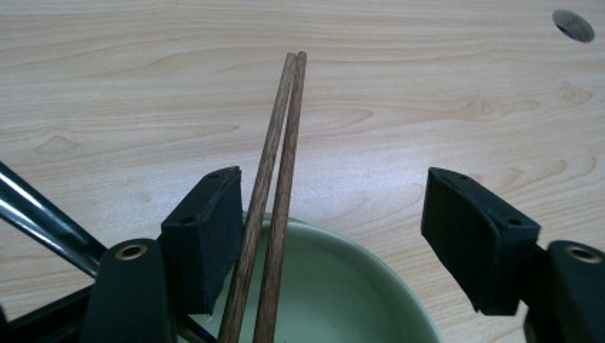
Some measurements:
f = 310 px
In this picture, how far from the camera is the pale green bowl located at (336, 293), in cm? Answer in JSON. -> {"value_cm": 13.0}
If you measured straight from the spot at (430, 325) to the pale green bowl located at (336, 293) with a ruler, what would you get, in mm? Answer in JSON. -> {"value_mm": 39}
